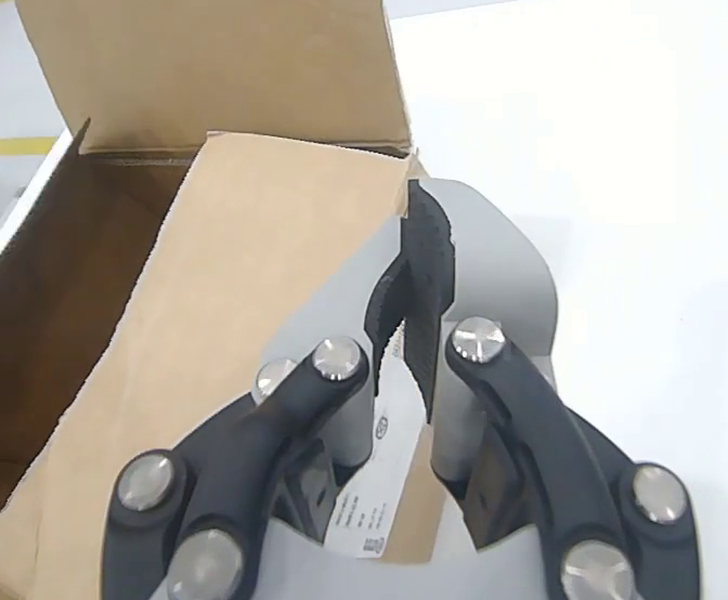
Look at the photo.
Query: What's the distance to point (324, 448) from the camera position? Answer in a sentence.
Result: The depth of point (324, 448) is 8.8 cm.
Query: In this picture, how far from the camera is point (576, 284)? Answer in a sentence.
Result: Looking through the camera, point (576, 284) is about 34.2 cm away.
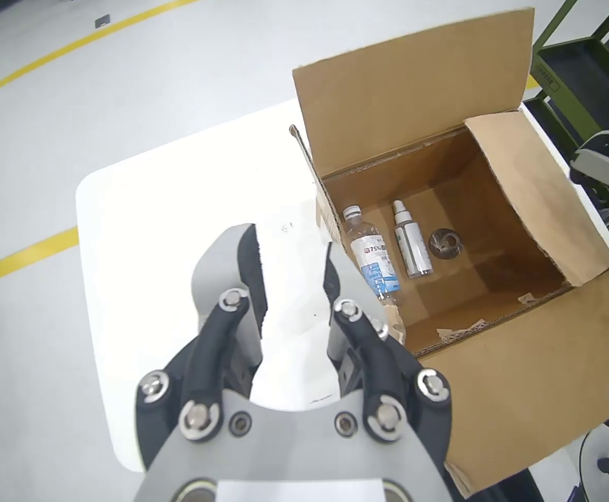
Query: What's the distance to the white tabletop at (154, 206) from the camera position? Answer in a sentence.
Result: The depth of the white tabletop at (154, 206) is 48.4 cm.
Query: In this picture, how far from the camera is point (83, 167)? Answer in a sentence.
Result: Looking through the camera, point (83, 167) is about 119.5 cm away.
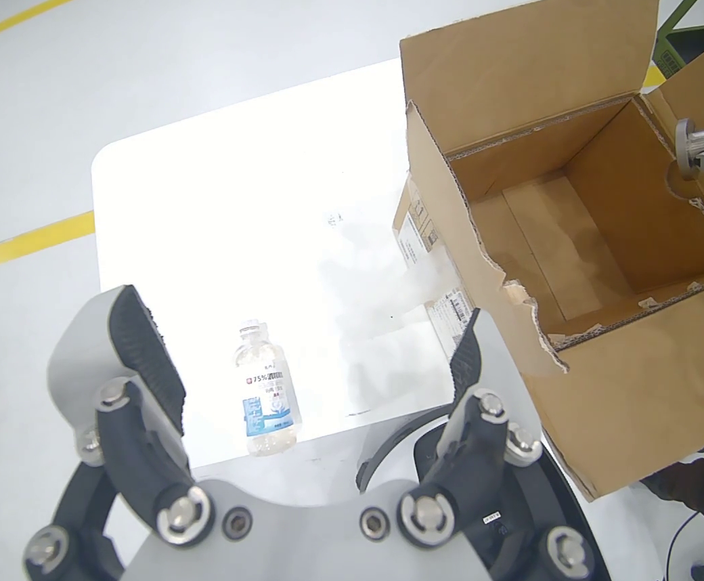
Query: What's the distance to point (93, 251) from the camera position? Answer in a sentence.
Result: The depth of point (93, 251) is 47.9 cm.
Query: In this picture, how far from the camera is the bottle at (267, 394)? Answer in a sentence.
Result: Looking through the camera, the bottle at (267, 394) is about 40.8 cm away.
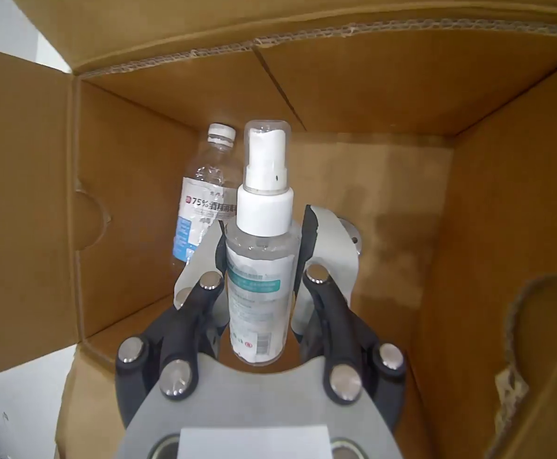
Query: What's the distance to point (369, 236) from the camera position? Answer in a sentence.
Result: The depth of point (369, 236) is 24.5 cm.
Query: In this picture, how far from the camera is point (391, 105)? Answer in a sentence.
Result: Looking through the camera, point (391, 105) is about 15.9 cm away.
